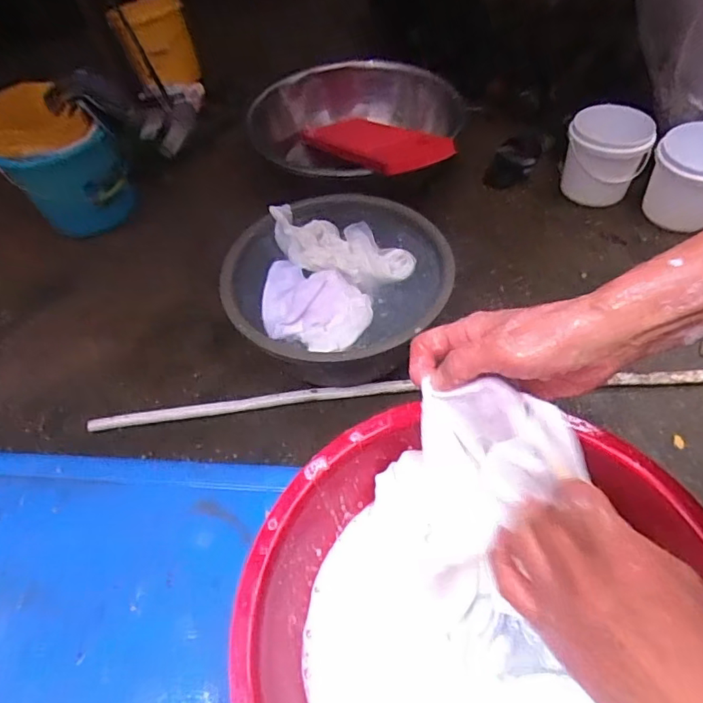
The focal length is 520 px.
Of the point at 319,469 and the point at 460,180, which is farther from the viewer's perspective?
the point at 460,180

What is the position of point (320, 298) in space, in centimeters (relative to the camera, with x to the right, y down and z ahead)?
(-6.4, -10.9, 107.7)

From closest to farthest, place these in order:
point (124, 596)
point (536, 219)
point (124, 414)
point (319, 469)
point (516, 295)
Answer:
point (319, 469) → point (124, 596) → point (124, 414) → point (516, 295) → point (536, 219)

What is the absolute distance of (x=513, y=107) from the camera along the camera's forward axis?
1.524m

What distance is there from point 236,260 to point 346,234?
0.257 m

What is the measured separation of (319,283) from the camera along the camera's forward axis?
3.543 feet

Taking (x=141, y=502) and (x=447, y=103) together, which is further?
(x=447, y=103)

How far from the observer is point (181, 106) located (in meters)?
1.647

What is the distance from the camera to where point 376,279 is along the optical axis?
1135mm

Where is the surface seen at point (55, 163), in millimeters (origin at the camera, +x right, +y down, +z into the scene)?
(-732, -464, 1285)

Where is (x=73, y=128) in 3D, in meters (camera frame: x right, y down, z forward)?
(-0.678, -0.542, 1.267)

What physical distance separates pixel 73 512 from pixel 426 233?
3.010 ft

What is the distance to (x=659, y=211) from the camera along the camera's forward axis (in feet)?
4.224

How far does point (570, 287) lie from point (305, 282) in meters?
0.669

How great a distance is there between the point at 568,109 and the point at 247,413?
1.267m

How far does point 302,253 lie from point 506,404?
0.908 metres

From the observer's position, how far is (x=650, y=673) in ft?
0.735

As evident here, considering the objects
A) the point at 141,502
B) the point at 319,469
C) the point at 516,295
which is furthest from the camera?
the point at 516,295

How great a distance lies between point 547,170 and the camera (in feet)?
4.895

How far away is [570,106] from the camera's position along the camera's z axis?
1523 mm

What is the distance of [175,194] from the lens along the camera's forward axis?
144.9 centimetres

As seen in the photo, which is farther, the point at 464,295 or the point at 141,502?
the point at 464,295
